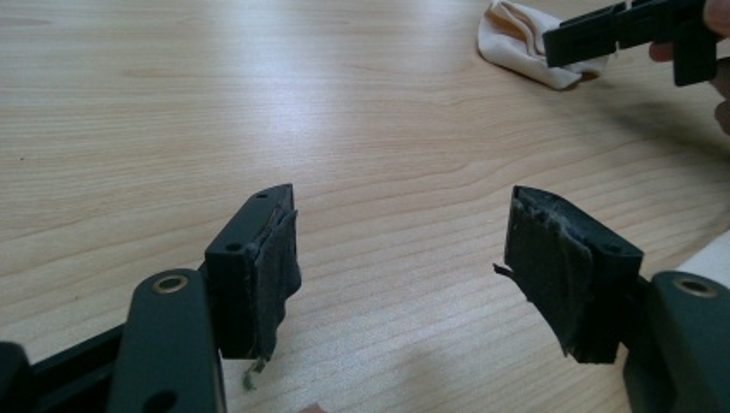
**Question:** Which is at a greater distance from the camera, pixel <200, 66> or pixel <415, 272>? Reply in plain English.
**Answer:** Pixel <200, 66> lies farther out.

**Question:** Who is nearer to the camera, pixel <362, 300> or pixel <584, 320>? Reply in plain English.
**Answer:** Pixel <584, 320> is nearer the lens.

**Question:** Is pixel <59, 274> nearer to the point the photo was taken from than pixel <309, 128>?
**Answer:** Yes

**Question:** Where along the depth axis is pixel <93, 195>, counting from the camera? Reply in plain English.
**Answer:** 134 mm from the camera.

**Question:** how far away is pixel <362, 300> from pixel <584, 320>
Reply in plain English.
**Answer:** Close to 71 mm.

